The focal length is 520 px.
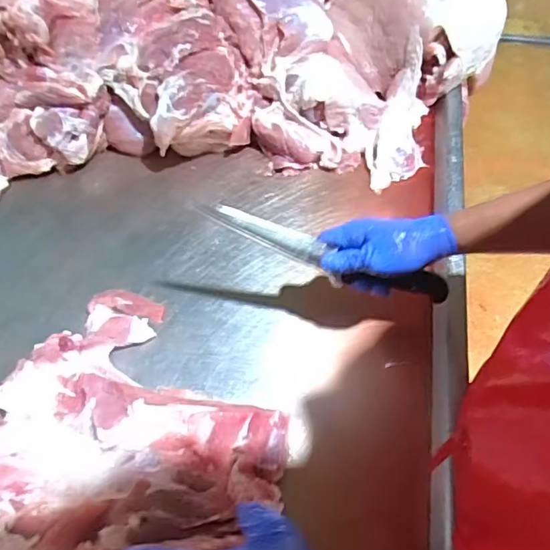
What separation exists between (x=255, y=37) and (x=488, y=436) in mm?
650

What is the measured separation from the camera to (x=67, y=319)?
66.7cm

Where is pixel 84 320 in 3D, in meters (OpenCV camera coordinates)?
(-0.231, 0.058, 0.664)

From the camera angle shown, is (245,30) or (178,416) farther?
(245,30)

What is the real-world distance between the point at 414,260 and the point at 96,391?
0.35 meters

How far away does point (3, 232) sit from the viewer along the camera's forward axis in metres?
0.74

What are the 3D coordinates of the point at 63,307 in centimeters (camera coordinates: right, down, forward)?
(-26.0, 4.3, 67.4)

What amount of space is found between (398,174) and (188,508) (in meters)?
0.54

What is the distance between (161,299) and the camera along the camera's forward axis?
676 millimetres

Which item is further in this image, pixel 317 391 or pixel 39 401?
pixel 317 391

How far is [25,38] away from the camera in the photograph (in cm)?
72.5

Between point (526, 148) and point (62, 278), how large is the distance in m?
1.83

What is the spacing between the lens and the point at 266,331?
2.130 feet

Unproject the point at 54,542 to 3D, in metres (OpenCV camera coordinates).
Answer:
(-0.191, 0.236, 0.462)

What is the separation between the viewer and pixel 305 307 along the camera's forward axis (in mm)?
663

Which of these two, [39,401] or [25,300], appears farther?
[25,300]

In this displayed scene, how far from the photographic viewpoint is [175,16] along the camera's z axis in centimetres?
76.4

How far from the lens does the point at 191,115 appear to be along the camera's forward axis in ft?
2.38

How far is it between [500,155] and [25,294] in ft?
5.71

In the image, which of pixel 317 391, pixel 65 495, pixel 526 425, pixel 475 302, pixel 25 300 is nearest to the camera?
pixel 526 425

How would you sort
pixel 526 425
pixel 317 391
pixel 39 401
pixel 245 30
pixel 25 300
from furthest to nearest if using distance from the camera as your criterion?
pixel 245 30
pixel 25 300
pixel 317 391
pixel 39 401
pixel 526 425

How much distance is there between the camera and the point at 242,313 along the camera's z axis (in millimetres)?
659

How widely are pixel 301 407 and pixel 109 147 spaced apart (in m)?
0.49
